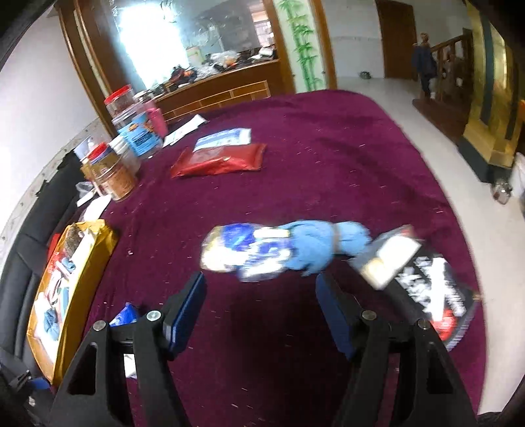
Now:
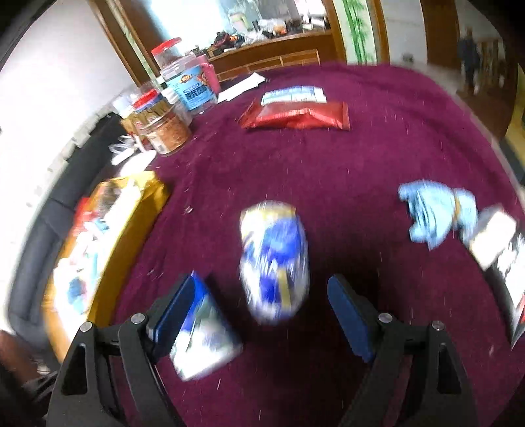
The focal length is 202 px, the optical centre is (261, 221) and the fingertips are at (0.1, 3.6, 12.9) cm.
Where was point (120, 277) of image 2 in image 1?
[83, 309]
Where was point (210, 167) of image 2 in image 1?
[147, 215]
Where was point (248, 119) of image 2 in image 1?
[178, 168]
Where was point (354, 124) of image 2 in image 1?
[267, 164]
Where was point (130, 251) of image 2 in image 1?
[89, 287]
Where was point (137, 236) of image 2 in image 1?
[94, 275]
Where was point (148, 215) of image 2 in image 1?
[101, 257]
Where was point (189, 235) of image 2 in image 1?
[131, 273]
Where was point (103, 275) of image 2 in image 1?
[70, 306]
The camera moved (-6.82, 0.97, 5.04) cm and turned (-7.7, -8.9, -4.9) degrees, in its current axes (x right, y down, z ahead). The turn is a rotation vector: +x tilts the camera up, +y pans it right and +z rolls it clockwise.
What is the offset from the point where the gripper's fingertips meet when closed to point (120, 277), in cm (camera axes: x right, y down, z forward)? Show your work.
Same point in image 1: (83, 309)
Lens distortion: too large to triangulate
Estimated depth ≈ 20.4 cm
Right of the camera ≈ -17.9 cm
Down from the camera ≈ 7.1 cm
From the fingertips = (right, down, depth) - fingertips = (-17.9, 7.1, 20.4) - (0.1, 3.6, 12.9) = (-18.0, 3.5, 7.5) cm
Would closing now pinch that exact spot? no
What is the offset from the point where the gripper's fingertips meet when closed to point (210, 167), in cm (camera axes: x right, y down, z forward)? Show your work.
Same point in image 1: (147, 215)
Lens distortion: too large to triangulate
Estimated depth ≈ 28.1 cm
Right of the camera ≈ -7.5 cm
Down from the camera ≈ -7.8 cm
From the fingertips = (right, down, depth) - fingertips = (-7.5, -7.8, 28.1) - (0.1, 3.6, 12.9) = (-7.6, -11.4, 15.2) cm
Would closing now pinch that exact spot? no
